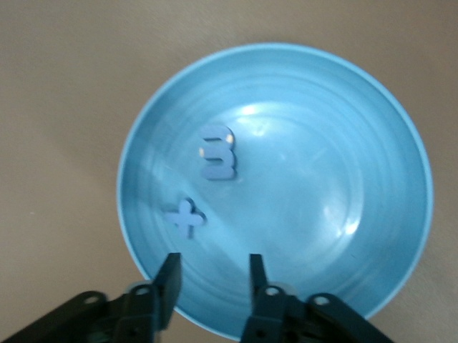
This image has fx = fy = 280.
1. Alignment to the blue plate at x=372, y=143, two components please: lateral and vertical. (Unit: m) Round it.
0.10 m right / 0.08 m up
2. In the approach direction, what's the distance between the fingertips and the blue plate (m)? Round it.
0.02 m
